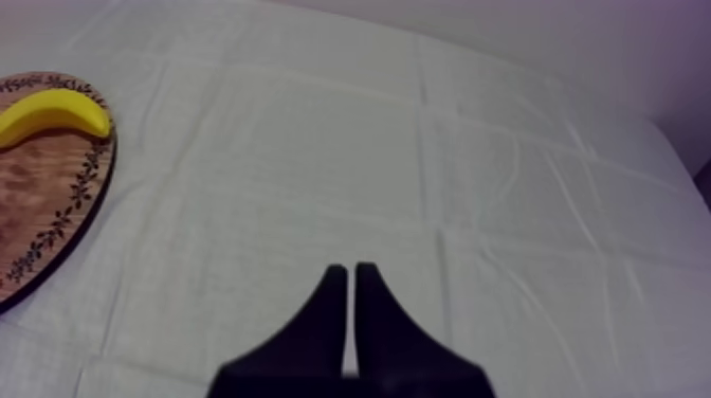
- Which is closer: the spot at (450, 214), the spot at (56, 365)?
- The spot at (56, 365)
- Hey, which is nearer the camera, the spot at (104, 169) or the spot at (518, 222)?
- The spot at (104, 169)
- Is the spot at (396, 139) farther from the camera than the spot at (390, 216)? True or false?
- True
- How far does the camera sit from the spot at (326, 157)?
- Roughly 15.1 inches
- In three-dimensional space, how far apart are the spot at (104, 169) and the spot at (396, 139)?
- Roughly 11.3 inches
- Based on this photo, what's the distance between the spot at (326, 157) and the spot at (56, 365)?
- Roughly 11.4 inches
